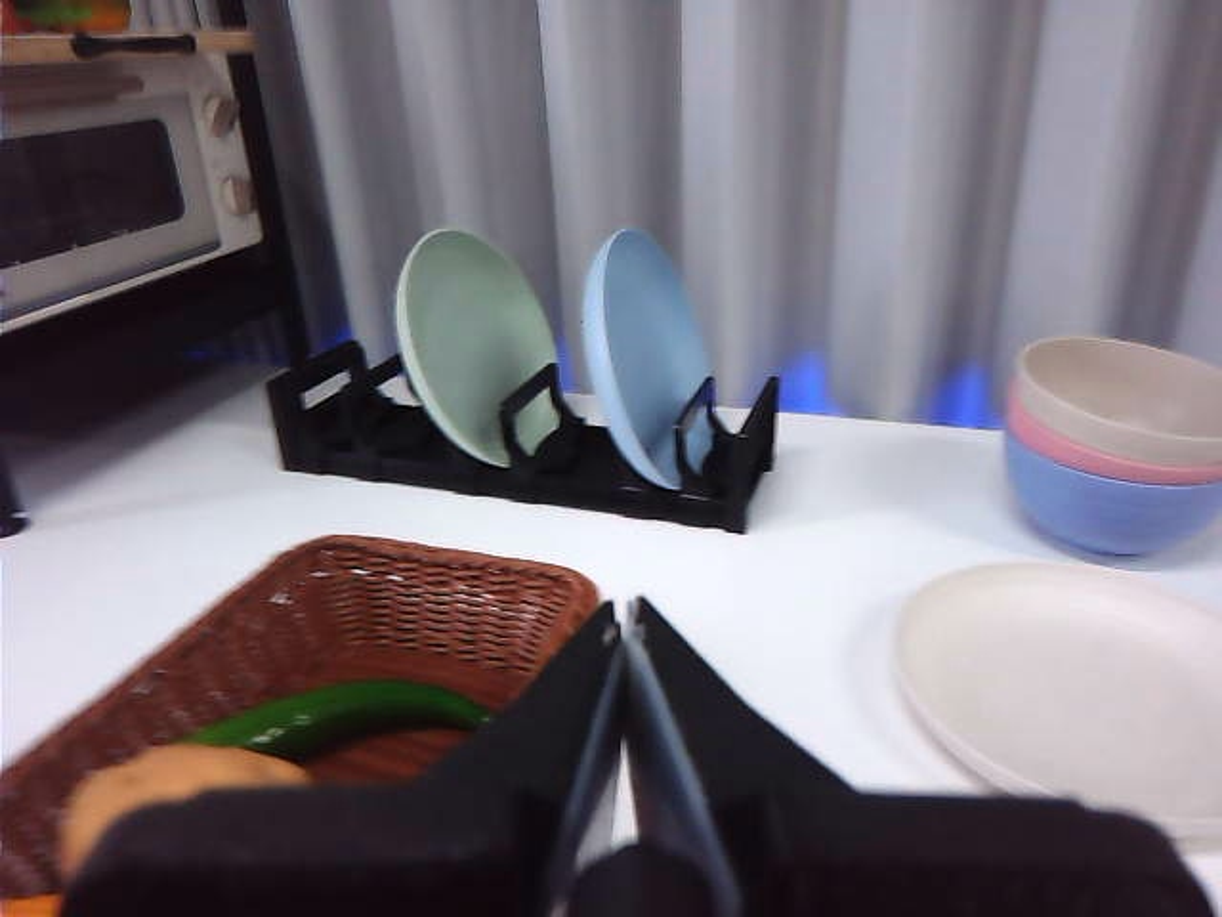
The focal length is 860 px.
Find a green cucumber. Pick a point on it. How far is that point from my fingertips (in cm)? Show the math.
Where the fingertips would meet: pixel (633, 662), depth ≈ 12.3 cm
Green cucumber: pixel (335, 713), depth ≈ 41.1 cm
Ahead = object depth - fingertip depth = 41.1 - 12.3 = 28.8 cm
Right of the fingertips ≈ -14.0 cm
Down from the fingertips ≈ 9.3 cm
Straight-line distance = sqrt(ahead^2 + right^2 + down^2) = sqrt(28.8^2 + (-14.0)^2 + 9.3^2) = 33.3 cm
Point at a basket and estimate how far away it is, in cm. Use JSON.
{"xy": [365, 602], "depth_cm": 50.2}
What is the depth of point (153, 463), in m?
0.755
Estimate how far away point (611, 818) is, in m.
0.117
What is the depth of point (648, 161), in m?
0.797
